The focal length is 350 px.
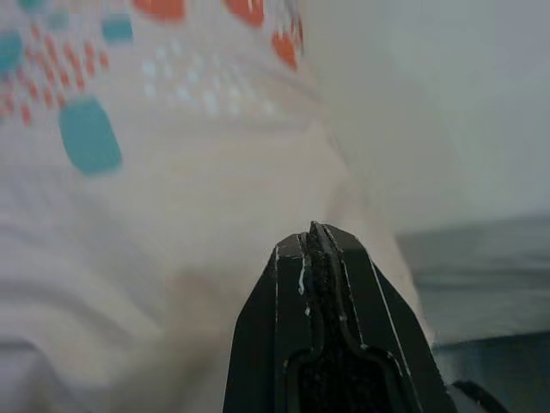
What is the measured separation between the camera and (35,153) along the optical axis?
0.136 m

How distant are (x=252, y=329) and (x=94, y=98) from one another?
12.3 cm

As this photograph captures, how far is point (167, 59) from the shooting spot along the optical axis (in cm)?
14.3

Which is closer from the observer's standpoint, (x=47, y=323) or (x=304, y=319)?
(x=304, y=319)

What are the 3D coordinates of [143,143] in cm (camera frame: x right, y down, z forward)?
(-5.4, -2.6, 13.3)

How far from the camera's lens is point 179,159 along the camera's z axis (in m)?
0.132

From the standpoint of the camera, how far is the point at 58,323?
0.130 m

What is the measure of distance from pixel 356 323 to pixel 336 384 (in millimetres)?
11

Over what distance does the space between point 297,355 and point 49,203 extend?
0.121 metres

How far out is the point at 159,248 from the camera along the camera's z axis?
0.409 feet

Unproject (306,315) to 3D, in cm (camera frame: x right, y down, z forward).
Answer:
(0.5, 2.1, 6.6)

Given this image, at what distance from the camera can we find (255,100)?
147 mm

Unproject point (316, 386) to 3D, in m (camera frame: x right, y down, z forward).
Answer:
(0.007, 0.032, 0.060)

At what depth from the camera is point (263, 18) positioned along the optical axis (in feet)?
0.548

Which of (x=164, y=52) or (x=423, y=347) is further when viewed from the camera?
(x=164, y=52)

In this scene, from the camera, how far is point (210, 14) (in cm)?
15.5

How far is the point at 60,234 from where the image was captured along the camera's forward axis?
12.9 cm

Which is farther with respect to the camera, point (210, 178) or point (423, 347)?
point (210, 178)

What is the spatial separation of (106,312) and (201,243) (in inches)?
1.82

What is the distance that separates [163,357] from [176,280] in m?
0.031
